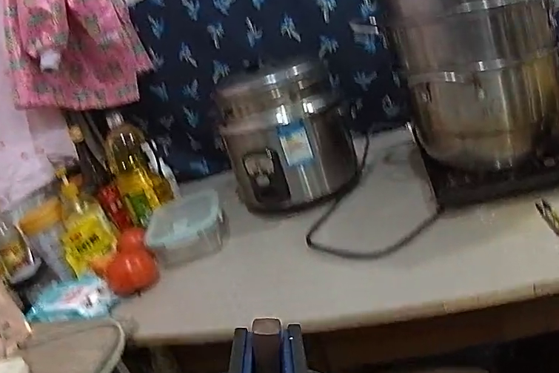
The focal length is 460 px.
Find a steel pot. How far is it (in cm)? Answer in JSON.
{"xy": [284, 131], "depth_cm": 78.8}
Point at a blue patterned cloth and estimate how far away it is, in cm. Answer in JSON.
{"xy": [275, 1], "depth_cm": 93.5}
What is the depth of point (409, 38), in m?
0.619
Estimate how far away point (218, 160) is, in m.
1.232
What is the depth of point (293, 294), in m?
0.639
